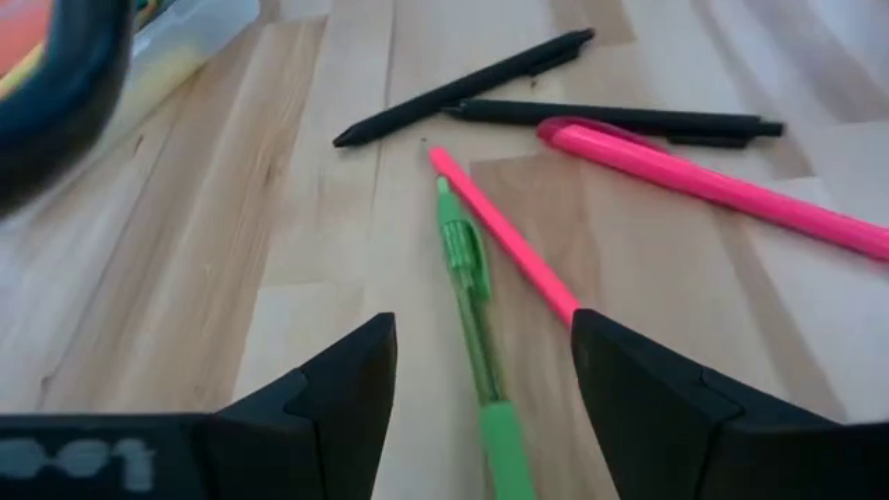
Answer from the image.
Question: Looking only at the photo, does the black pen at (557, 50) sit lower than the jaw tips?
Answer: No.

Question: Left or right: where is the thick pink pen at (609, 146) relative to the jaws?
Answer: Right, judging by the image.

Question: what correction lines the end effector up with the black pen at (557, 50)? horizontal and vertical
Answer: Needs 1.8 inches right and 3.0 inches up to point at the black pen at (557, 50).

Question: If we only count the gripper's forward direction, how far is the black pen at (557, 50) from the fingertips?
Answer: 6.0 inches.

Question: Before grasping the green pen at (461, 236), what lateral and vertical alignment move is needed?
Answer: 0.2 inches left and 0.1 inches up.

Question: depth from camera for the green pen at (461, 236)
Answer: Looks like 6.8 inches.

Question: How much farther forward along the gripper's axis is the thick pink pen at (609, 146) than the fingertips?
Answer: Close to 3.6 inches.

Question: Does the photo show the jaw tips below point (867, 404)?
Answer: No.

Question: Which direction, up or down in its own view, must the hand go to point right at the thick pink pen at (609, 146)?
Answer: The answer is up.

